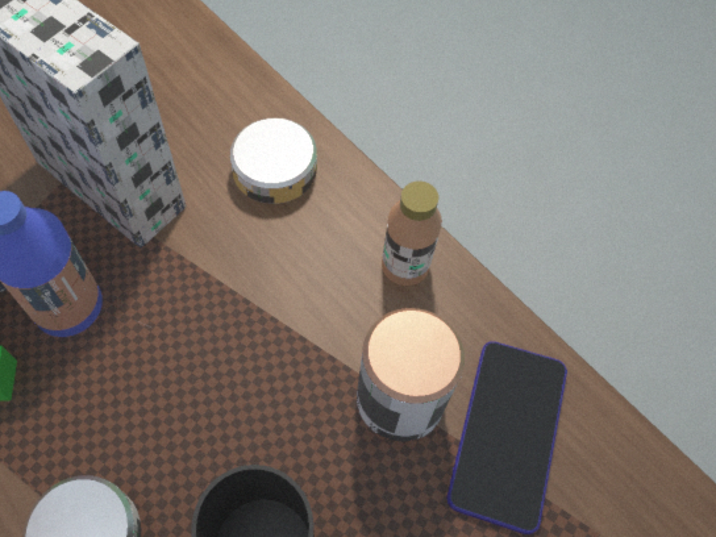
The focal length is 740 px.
Q: How much distance lies between the can at <408, 373> and the phone at <508, 438>, point to point (centimeters)?
A: 13.8 cm
Q: How much distance lies between the bottle at <38, 265> and the box at <73, 94>, point to point (centimeters)?
A: 13.6 cm
Q: How much distance lies between the surface at <481, 448> and the surface at <678, 517>, point to point (centimeters)?
A: 15.8 cm
Q: How much distance lies between the surface at <408, 192> and the surface at <631, 386>, point to point (centimeters)?
A: 98.3 cm
